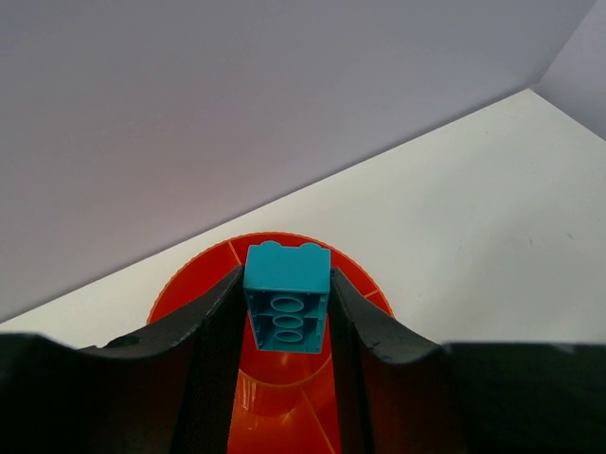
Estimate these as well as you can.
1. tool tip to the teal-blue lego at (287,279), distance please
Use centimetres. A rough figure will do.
2
